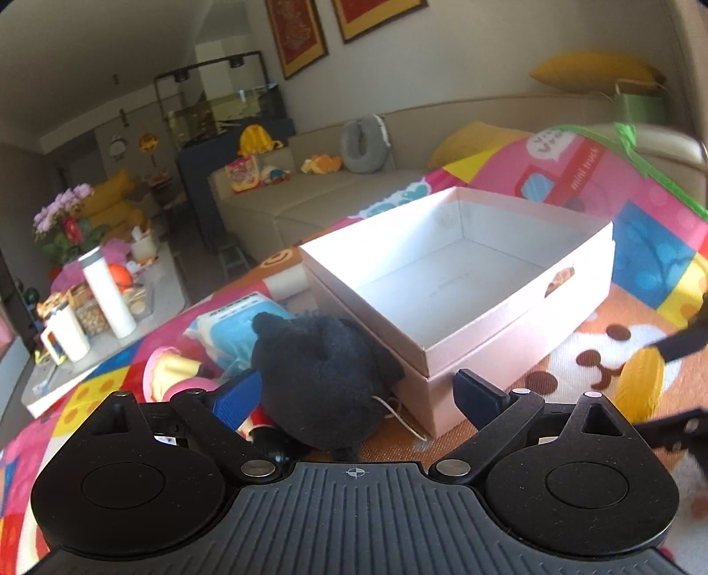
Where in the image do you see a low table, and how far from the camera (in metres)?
(89, 350), 0.620 metres

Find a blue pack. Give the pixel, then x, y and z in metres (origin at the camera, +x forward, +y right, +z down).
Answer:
(226, 327), at (0.236, -0.096, 0.027)

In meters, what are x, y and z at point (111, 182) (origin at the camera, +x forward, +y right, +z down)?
(2.056, -1.985, -0.893)

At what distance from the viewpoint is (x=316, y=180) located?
1586 mm

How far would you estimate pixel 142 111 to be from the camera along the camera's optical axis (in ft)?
13.350

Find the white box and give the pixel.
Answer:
(486, 337)

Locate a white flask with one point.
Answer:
(109, 296)

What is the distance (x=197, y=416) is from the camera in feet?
0.257

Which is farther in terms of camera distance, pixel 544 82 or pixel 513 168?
pixel 544 82

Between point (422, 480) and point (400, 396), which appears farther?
point (400, 396)

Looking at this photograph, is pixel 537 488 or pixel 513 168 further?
pixel 513 168

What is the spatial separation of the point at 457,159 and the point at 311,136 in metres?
1.380

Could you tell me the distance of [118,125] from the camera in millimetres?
3965

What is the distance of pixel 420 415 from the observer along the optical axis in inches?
6.58

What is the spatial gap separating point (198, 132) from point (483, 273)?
2756 mm

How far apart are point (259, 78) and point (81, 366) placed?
2874 mm

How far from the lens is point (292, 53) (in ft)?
6.520

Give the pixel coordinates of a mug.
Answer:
[62,338]

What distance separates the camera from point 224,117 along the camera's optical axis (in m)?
2.362

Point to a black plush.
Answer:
[318, 375]

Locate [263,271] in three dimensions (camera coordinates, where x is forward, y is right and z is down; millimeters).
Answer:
(432, -121, -27)

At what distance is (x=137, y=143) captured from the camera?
4.255 metres

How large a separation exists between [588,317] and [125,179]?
2968 millimetres
